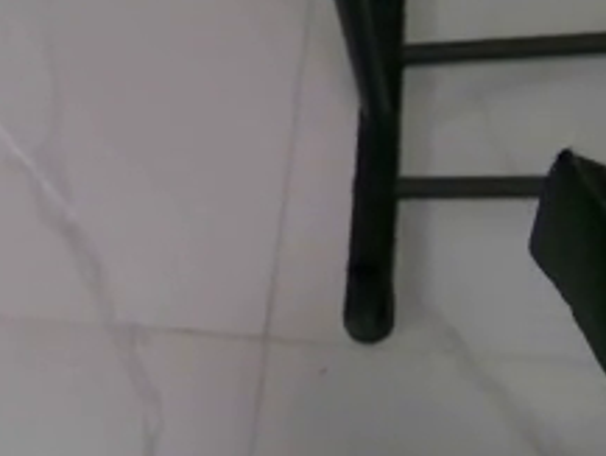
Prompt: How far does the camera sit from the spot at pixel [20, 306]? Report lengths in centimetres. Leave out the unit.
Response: 86.1

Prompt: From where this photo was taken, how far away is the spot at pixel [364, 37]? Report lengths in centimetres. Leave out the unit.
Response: 73.3

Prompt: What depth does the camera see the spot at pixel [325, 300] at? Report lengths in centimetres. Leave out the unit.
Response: 82.1

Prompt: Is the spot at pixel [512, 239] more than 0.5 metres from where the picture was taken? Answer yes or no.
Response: yes

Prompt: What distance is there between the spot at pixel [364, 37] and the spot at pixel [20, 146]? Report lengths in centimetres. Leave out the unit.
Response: 41.0

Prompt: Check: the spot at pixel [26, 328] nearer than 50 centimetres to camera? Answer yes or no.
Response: no

